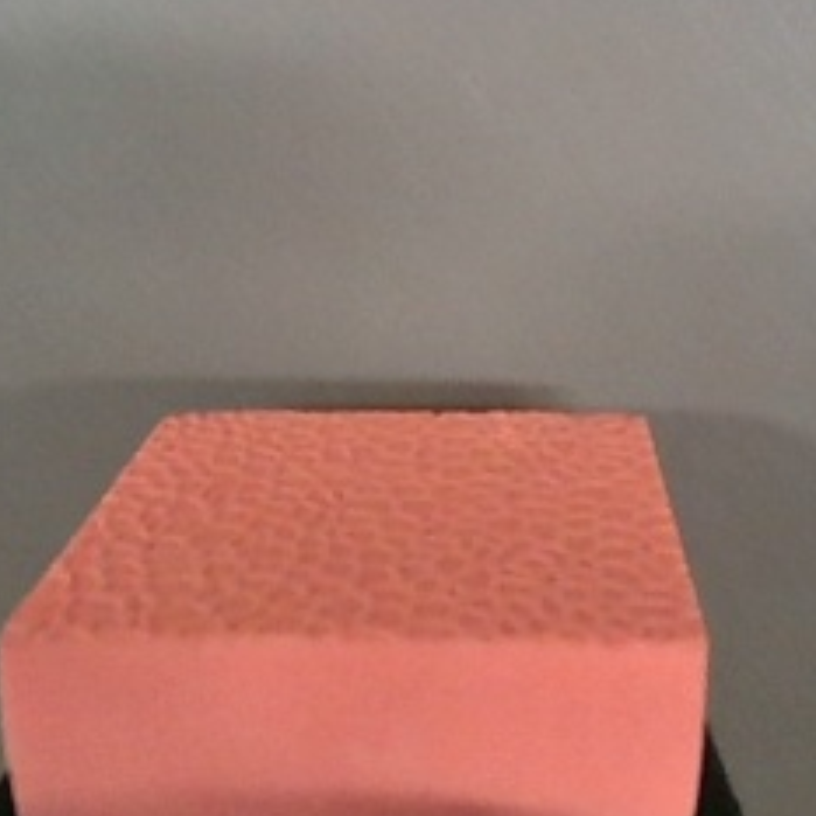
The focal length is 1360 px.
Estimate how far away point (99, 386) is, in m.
0.192
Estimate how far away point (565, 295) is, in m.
0.187
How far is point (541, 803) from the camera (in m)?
0.120
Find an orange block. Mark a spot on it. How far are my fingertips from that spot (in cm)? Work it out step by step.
Where the fingertips would meet: pixel (384, 783), depth ≈ 16.4 cm
Orange block: pixel (355, 691), depth ≈ 11.8 cm
Forward = object depth - fingertip depth = 11.8 - 16.4 = -4.6 cm
Right of the fingertips ≈ 0.0 cm
Down from the fingertips ≈ -2.6 cm
Distance = sqrt(forward^2 + right^2 + down^2) = sqrt((-4.6)^2 + 0.0^2 + (-2.6)^2) = 5.3 cm
